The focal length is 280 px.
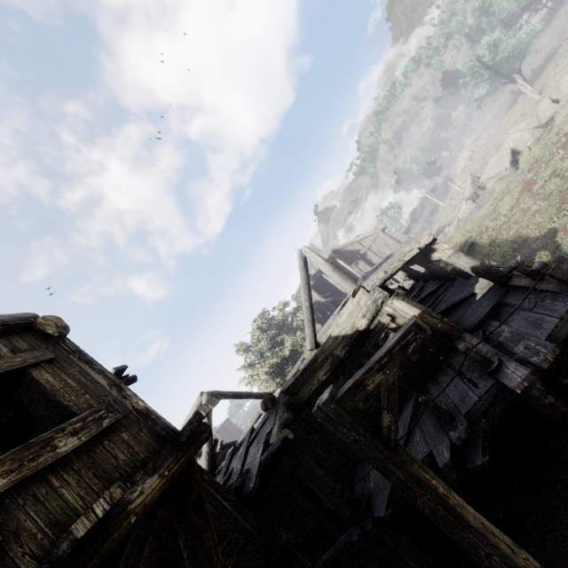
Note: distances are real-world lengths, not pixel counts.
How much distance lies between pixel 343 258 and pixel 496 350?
26628 millimetres

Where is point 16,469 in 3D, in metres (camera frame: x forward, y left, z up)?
(2.54, 2.40, -1.66)

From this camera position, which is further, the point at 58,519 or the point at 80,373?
the point at 80,373

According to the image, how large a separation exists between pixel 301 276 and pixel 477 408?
8.38 m

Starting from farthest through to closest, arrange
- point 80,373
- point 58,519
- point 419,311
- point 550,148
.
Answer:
point 550,148, point 419,311, point 80,373, point 58,519

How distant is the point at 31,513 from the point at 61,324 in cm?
264

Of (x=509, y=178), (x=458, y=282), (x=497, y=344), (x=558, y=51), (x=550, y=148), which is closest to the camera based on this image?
(x=497, y=344)

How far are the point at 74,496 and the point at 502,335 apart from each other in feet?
27.8

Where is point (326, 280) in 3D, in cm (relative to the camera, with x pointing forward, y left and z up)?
(3347, -497, 47)

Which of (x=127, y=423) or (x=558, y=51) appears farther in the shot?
(x=558, y=51)

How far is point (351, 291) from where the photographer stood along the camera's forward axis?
29.3 feet

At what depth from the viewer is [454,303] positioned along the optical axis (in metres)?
10.1

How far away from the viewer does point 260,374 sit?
2467cm

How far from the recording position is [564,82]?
20.1 meters

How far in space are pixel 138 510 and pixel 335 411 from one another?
2186mm

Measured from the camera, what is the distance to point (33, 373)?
3.46m

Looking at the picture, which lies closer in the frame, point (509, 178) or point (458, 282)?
point (458, 282)

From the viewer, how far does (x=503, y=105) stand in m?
54.4

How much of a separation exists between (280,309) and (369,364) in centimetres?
2479

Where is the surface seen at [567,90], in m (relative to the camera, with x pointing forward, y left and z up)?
(19.80, -19.77, 13.52)

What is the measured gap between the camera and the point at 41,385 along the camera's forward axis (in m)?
3.41

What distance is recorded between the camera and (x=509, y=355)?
6.23 metres

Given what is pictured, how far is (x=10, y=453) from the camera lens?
2.60 metres
